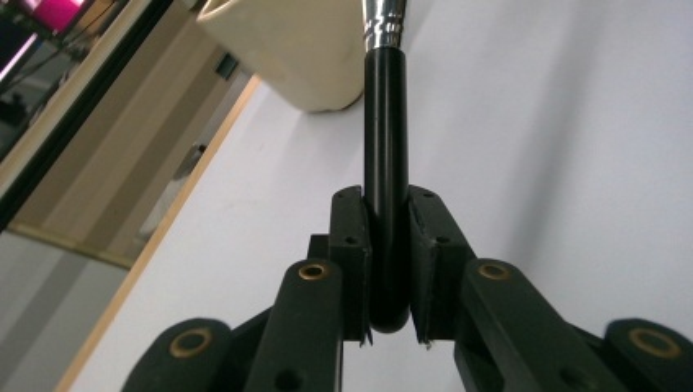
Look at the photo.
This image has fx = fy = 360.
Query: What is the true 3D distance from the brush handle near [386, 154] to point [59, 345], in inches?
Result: approx. 61.0 inches
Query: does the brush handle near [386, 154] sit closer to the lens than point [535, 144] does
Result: yes
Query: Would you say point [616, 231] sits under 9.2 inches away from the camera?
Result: yes
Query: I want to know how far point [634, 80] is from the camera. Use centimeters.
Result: approx. 15.1 centimeters
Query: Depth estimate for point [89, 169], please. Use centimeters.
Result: approx. 118.1 centimeters
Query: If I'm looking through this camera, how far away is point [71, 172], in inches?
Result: approx. 45.3 inches
